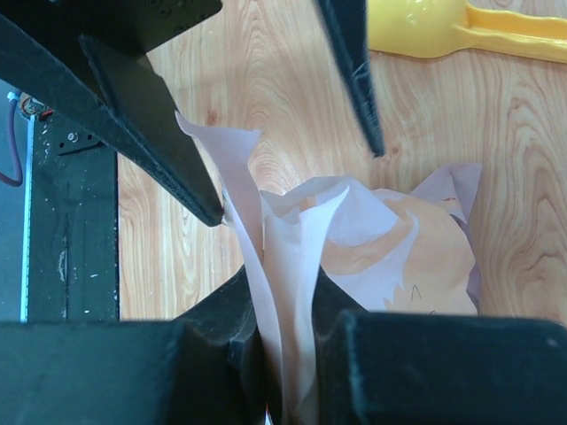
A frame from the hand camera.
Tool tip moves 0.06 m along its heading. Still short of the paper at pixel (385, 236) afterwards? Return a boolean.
false
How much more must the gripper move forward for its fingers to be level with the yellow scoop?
0.208 m
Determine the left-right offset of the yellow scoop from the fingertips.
0.112 m to the right
